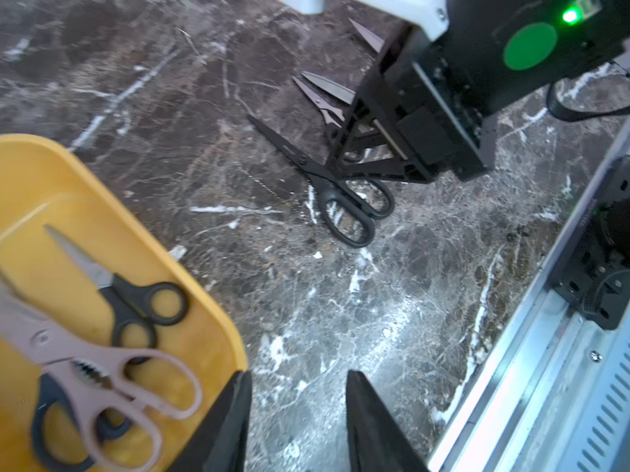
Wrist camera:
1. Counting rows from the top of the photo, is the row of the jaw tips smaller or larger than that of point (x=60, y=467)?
smaller
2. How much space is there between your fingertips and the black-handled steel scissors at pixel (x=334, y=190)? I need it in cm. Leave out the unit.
19.3
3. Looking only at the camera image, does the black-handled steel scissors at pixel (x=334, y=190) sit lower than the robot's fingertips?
no
